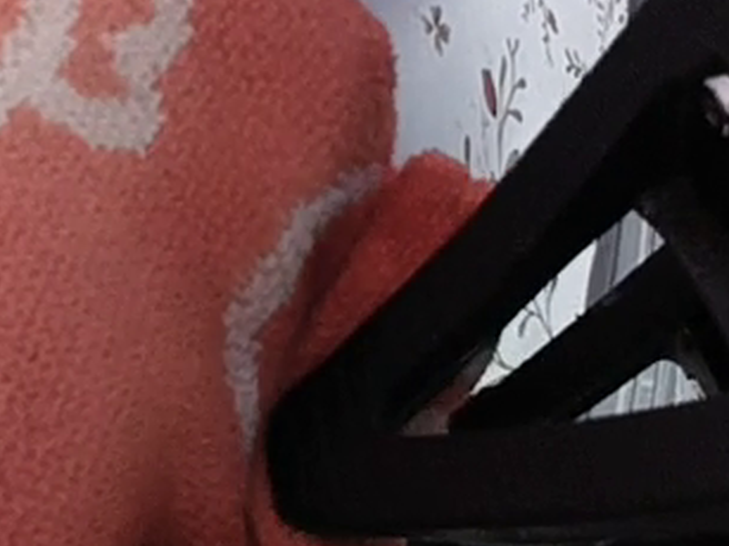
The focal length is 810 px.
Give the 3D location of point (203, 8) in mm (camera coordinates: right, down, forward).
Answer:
(-17, -28, 80)

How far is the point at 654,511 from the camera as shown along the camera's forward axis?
0.07m

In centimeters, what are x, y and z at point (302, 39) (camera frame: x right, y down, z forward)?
(-0.7, -2.7, 8.9)

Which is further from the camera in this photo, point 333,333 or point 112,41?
point 333,333

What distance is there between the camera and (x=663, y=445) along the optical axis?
0.07m

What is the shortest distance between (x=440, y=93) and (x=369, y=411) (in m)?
0.09

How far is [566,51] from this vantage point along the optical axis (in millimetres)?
229

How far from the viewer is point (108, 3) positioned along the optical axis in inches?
2.84

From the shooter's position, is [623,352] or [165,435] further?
[623,352]

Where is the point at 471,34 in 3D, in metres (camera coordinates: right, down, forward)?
(0.024, -0.052, 0.171)

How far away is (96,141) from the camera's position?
71 millimetres

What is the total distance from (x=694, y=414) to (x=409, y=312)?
3.4cm

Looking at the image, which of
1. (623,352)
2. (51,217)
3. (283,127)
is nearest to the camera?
(51,217)

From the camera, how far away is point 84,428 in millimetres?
68

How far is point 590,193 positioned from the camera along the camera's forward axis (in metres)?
0.09

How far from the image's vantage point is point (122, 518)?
7.1 centimetres

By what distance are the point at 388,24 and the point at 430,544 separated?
3.48 inches

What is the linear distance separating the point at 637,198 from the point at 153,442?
0.202 feet

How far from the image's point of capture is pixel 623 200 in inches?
3.61

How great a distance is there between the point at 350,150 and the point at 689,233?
0.04 m

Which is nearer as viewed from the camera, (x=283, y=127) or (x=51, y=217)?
(x=51, y=217)

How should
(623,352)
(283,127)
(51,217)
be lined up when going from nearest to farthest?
1. (51,217)
2. (283,127)
3. (623,352)
